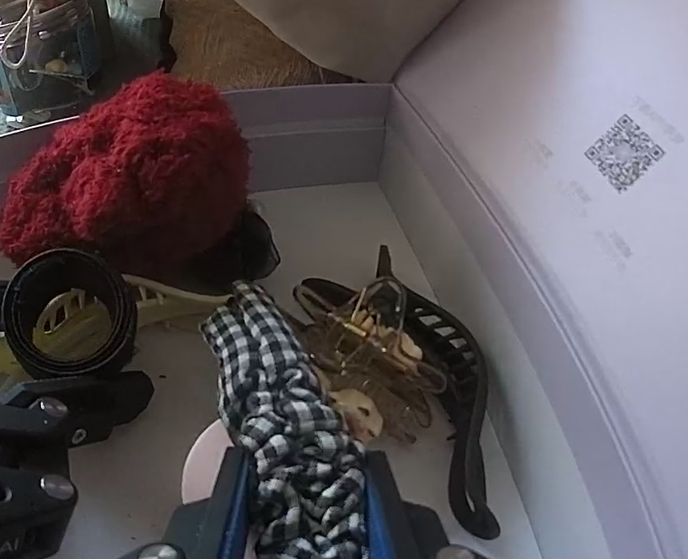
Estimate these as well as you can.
* **pixel <507, 178> distance to camera:** 15.8 cm
* **distance camera to pixel <428, 30>:** 20.1 cm
* **more distant: pixel <617, 466> or pixel <353, 211>:** Pixel <353, 211>
* **pixel <507, 178> to pixel <458, 275> straight line:** 4.3 cm
* **pixel <458, 275> distance from viewpoint:** 18.4 cm
* **pixel <602, 525> depth:** 11.3 cm
* **distance camera to pixel <107, 310>:** 15.1 cm
